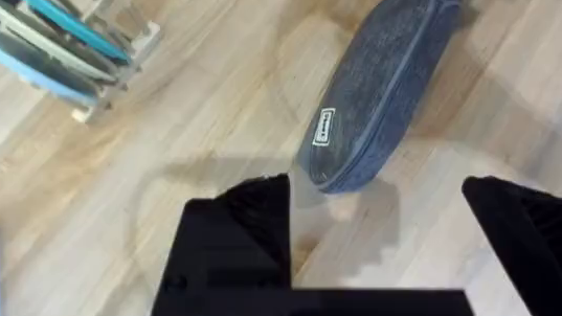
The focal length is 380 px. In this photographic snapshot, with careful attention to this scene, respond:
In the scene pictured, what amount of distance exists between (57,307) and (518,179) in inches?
19.50

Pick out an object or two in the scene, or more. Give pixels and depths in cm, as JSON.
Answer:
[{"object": "bag", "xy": [378, 83], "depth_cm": 33.1}]

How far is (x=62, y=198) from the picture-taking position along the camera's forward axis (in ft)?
1.270

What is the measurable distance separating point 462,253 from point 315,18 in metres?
0.303

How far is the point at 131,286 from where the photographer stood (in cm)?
38.0

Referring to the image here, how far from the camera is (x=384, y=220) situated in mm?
402

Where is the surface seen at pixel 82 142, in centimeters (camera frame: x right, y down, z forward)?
(-20.3, -1.6, 39.5)

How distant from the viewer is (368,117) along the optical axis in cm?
31.8

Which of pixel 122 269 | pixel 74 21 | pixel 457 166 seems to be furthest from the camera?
pixel 457 166

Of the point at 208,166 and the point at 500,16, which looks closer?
the point at 208,166

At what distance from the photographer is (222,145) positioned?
1.321 feet

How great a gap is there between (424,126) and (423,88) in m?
0.069

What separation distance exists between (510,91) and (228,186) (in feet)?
1.099

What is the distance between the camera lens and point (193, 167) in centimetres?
39.8

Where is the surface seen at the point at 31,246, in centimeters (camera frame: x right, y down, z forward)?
(-24.3, 8.6, 38.0)

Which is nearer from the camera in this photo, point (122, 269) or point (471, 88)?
point (122, 269)

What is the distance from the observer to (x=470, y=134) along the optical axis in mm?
419

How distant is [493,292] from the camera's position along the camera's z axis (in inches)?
15.67
